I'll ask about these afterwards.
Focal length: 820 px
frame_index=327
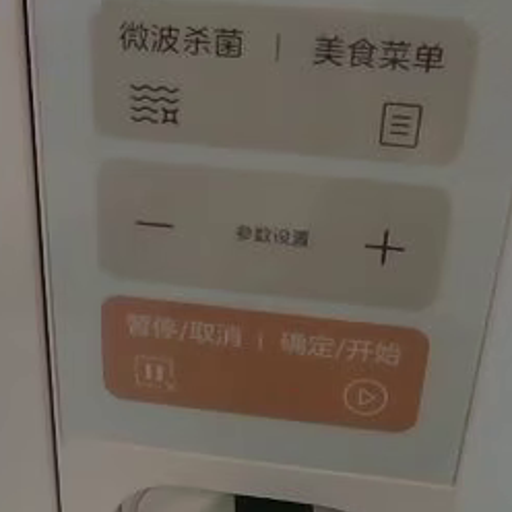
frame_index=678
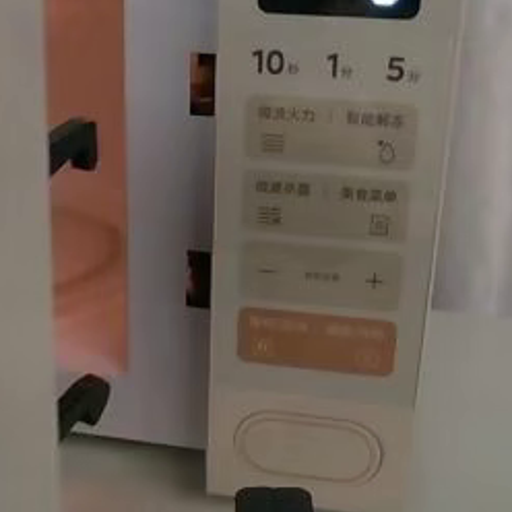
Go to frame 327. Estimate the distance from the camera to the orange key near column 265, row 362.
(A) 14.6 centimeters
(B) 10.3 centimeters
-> A
